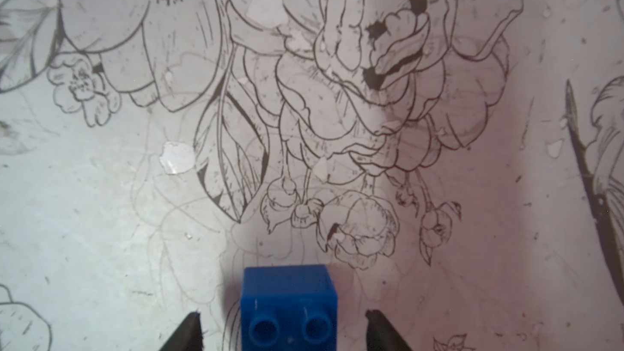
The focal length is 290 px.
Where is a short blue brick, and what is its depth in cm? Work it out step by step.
Pixel: (287, 296)
Opposite edges: (241, 331), (337, 328)
Size in pixels = sqrt((337 - 241)**2 + (331 - 328)**2) = 96 px
True size ~ 3.0 cm
Depth = focal length * true size / size in pixels = 290 * 3.0 / 96 = 9.1 cm
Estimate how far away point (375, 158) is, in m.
0.108
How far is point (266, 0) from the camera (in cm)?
9.9
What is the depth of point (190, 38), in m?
0.098
